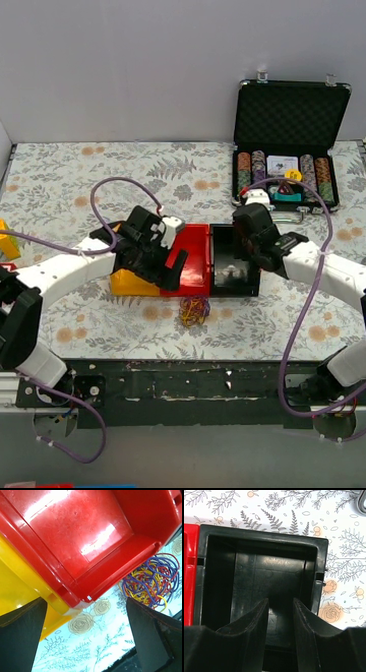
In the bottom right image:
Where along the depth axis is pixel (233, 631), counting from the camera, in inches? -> Its depth is about 2.7 in.
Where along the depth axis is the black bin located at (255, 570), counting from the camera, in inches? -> Its depth is about 8.6 in.
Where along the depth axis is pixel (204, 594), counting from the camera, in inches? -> Its depth is about 5.7 in.
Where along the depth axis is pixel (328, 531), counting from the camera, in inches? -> Its depth is about 8.2 in.
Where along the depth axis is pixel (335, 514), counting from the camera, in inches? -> Its depth is about 8.1 in.
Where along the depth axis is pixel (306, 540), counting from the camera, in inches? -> Its depth is about 5.3 in.
